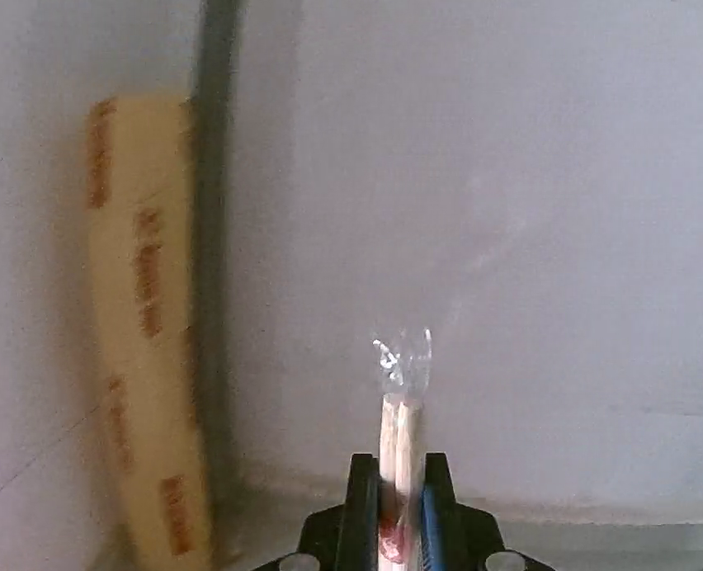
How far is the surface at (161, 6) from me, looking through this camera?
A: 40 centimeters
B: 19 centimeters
A
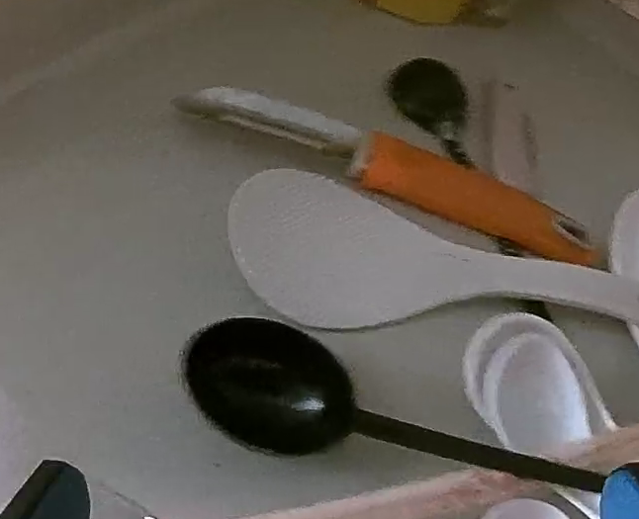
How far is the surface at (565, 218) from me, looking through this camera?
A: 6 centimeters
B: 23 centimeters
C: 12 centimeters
B
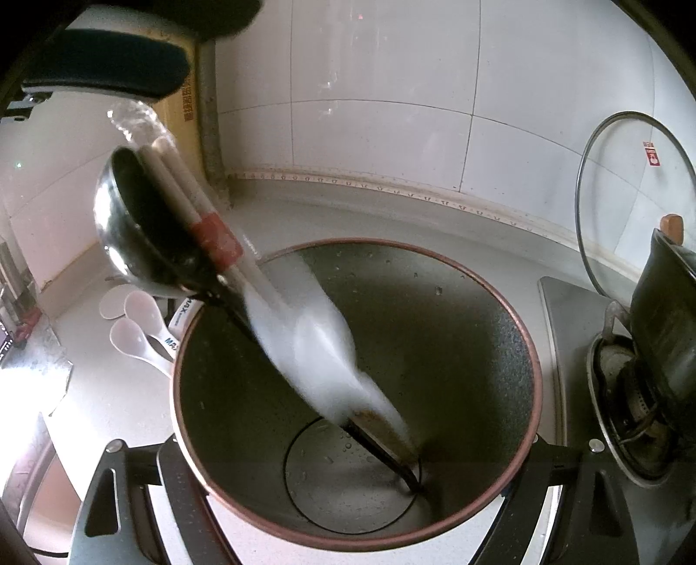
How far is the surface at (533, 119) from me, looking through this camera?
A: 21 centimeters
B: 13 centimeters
A
